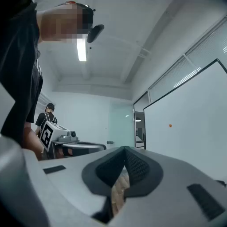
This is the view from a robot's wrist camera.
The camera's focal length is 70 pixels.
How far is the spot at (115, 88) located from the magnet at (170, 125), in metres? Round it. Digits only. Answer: 2.5
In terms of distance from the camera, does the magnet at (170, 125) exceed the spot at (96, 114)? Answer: No.
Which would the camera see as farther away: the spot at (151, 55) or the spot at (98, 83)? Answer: spot at (98, 83)
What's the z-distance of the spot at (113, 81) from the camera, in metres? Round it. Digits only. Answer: 2.7
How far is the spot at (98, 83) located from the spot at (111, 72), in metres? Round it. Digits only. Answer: 0.7
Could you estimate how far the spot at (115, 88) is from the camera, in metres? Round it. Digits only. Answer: 2.7
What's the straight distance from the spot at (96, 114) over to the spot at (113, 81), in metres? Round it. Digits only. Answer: 1.6
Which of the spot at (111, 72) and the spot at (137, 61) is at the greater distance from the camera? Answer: spot at (111, 72)
